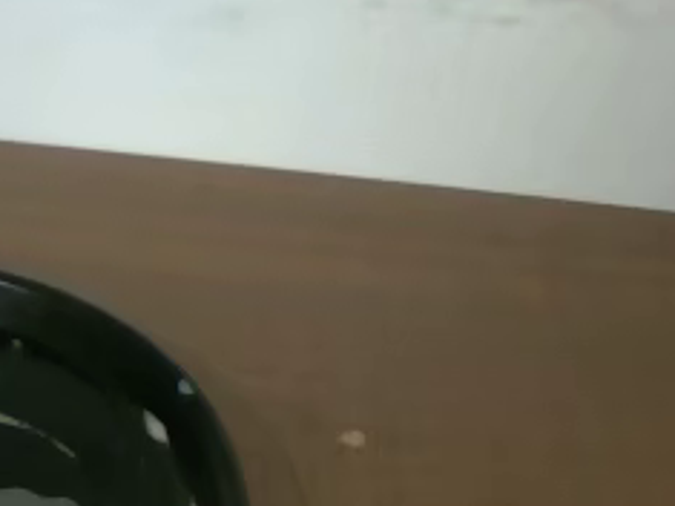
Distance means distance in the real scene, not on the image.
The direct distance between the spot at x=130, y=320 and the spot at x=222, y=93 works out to 21.2 cm.
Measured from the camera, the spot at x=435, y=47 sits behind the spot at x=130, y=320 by 14.5 cm.
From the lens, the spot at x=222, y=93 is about 61.0 cm away.
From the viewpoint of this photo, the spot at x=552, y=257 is 55.7 cm away.
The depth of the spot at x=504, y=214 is 60.5 cm.
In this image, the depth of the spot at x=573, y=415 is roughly 41.8 cm.
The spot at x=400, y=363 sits 44.0 cm from the camera.
